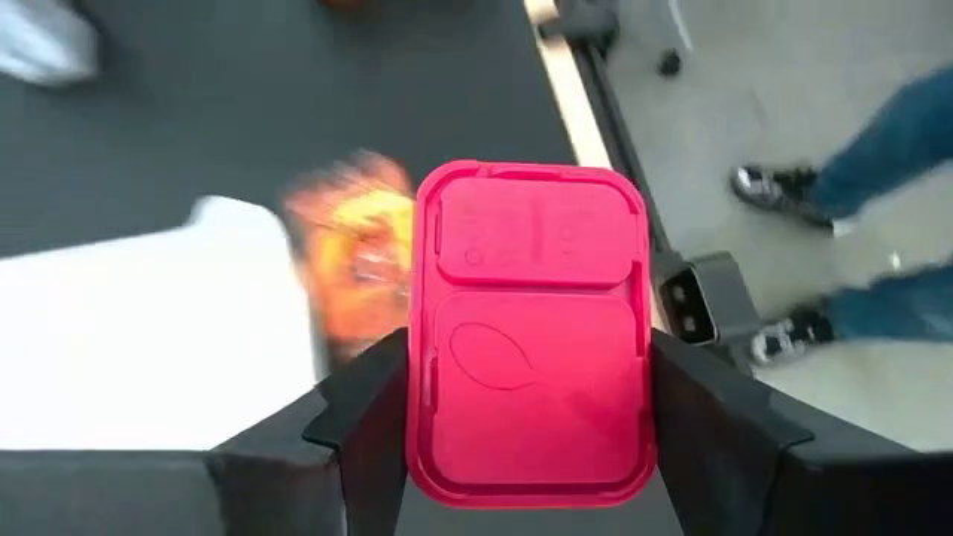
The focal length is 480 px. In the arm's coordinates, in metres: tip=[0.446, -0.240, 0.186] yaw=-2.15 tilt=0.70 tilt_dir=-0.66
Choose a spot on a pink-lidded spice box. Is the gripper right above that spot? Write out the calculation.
Pink-lidded spice box: at (529, 328)
Spot straight below the gripper: (525, 356)
Error right in the image ≈ -0.003 m
Error up in the image ≈ 0.001 m
Image right, in the arm's axes = (cos(yaw), sin(yaw)) = (cos(-2.15), sin(-2.15)) = (-0.547, -0.837)
Image up, in the arm's axes = (-sin(yaw), cos(yaw)) = (0.837, -0.547)
Move = error right × image right + error up × image up = -0.003 × (-0.547, -0.837) + 0.001 × (0.837, -0.547) = (0.002, 0.002) m
Target = tip + move = (0.446, -0.240) + (0.002, 0.002) = (0.448, -0.238) m
Length of the move = √(0.002² + 0.002²) = 0.003 m
Lined up (within 0.02 m)? 0.003 < 0.02, so yes
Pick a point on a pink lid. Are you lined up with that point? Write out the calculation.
Pink lid: at (425, 402)
Spot straight below the gripper: (525, 356)
Error right in the image ≈ -0.021 m
Error up in the image ≈ -0.011 m
Image right, in the arm's axes = (cos(yaw), sin(yaw)) = (cos(-2.15), sin(-2.15)) = (-0.547, -0.837)
Image up, in the arm's axes = (-sin(yaw), cos(yaw)) = (0.837, -0.547)
Move = error right × image right + error up × image up = -0.021 × (-0.547, -0.837) + (-0.011) × (0.837, -0.547) = (0.002, 0.024) m
Target = tip + move = (0.446, -0.240) + (0.002, 0.024) = (0.448, -0.216) m
Length of the move = √(0.002² + 0.024²) = 0.024 m
Lined up (within 0.02 m)? 0.024 ≥ 0.02, so no
